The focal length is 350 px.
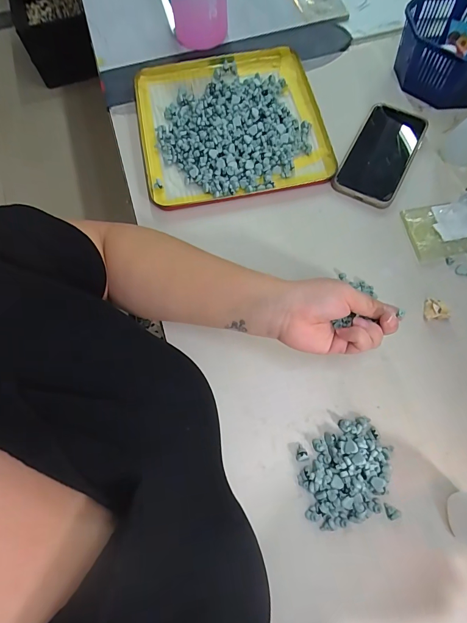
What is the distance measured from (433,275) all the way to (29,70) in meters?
2.677

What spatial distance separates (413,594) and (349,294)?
27.2cm

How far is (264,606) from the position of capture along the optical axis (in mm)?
263

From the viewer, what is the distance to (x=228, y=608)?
221mm

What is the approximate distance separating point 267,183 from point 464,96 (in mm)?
311

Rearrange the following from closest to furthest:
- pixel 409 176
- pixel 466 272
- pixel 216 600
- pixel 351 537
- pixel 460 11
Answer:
pixel 216 600
pixel 351 537
pixel 466 272
pixel 409 176
pixel 460 11

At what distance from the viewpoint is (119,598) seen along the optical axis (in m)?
0.148

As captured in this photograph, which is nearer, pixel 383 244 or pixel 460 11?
pixel 383 244

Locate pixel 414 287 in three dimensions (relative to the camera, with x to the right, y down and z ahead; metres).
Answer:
(0.209, -0.028, 0.407)

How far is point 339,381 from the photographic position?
1.211 ft

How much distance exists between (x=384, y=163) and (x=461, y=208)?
106 millimetres

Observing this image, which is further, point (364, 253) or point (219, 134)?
point (219, 134)

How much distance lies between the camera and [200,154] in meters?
0.467

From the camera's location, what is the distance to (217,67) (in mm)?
536

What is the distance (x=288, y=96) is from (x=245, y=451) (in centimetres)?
47.3

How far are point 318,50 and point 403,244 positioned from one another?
41.6cm

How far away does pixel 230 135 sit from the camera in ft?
1.524

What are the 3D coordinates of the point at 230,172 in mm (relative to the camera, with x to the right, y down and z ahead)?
(-4, -175, 453)

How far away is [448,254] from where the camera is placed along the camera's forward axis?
0.418 meters

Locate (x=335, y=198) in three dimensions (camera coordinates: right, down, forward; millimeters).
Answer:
(130, -143, 453)

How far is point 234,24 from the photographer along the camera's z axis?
0.549 m

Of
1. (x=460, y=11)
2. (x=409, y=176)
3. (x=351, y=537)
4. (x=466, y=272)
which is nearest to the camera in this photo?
(x=351, y=537)
